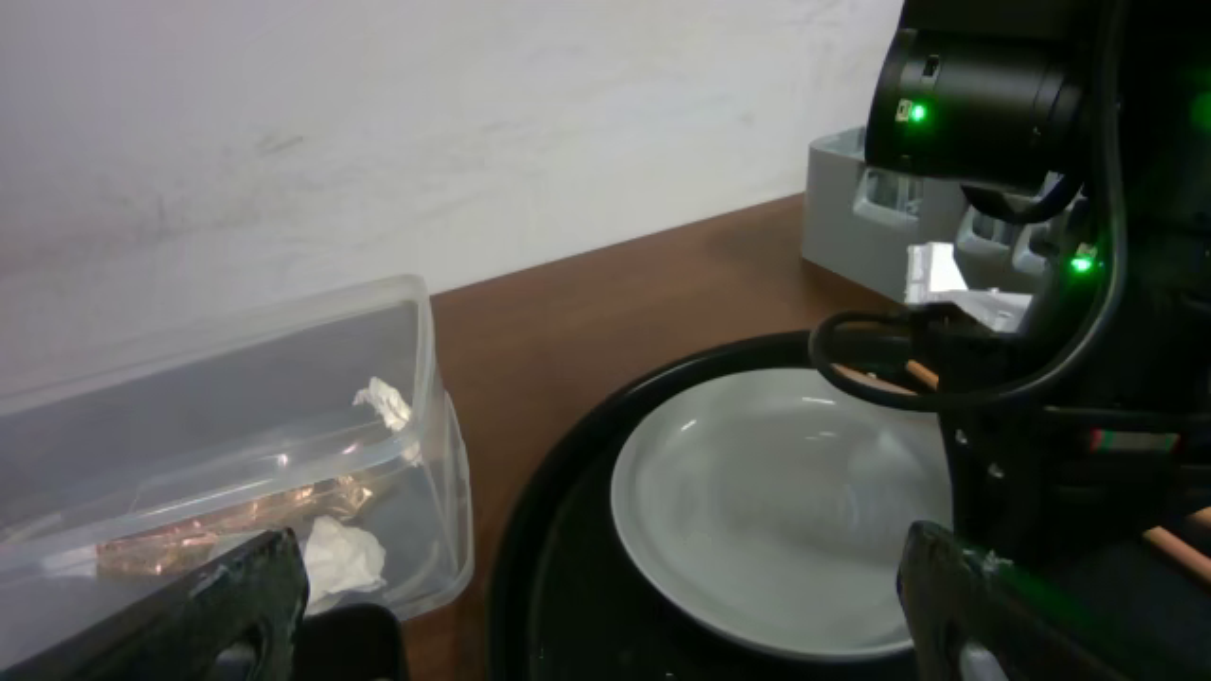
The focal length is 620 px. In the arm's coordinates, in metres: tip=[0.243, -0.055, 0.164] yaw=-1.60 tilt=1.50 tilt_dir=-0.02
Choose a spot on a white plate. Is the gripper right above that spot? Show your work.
White plate: at (780, 479)
Spot straight below the gripper: below the image
Offset right in the image ≈ 0.072 m
Offset up in the image ≈ 0.187 m
Image right, in the arm's axes = (cos(yaw), sin(yaw)) = (cos(-1.60), sin(-1.60)) = (-0.029, -1.000)
Image up, in the arm's axes = (-sin(yaw), cos(yaw)) = (1.000, -0.029)
Move = offset right · image right + offset up · image up = 0.072 · (-0.029, -1.000) + 0.187 · (1.000, -0.029) = (0.185, -0.077) m
Target = tip + move = (0.243, -0.055) + (0.185, -0.077) = (0.428, -0.132) m
Distance to move = √(0.185² + (-0.077)²) = 0.200 m
Lined up (within 0.02 m)? 0.200 ≥ 0.02, so no
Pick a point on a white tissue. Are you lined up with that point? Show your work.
White tissue: at (343, 551)
Spot straight below the gripper: below the image
Offset right in the image ≈ -0.146 m
Offset up in the image ≈ 0.134 m
Image right, in the arm's axes = (cos(yaw), sin(yaw)) = (cos(-1.60), sin(-1.60)) = (-0.029, -1.000)
Image up, in the arm's axes = (-sin(yaw), cos(yaw)) = (1.000, -0.029)
Move = offset right · image right + offset up · image up = -0.146 · (-0.029, -1.000) + 0.134 · (1.000, -0.029) = (0.138, 0.142) m
Target = tip + move = (0.243, -0.055) + (0.138, 0.142) = (0.381, 0.087) m
Distance to move = √(0.138² + 0.142²) = 0.198 m
Lined up (within 0.02 m)? 0.198 ≥ 0.02, so no
